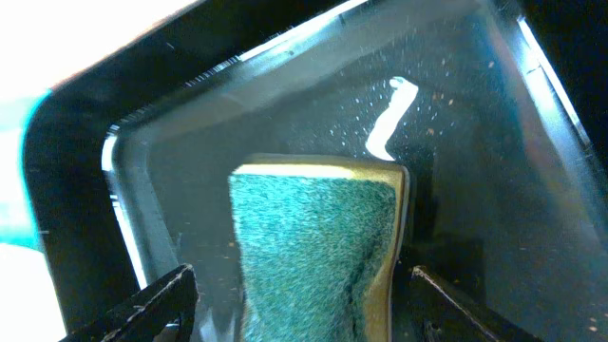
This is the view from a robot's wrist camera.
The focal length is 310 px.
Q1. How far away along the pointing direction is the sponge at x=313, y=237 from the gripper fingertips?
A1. 0.8 cm

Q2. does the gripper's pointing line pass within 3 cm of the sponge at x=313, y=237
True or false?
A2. true

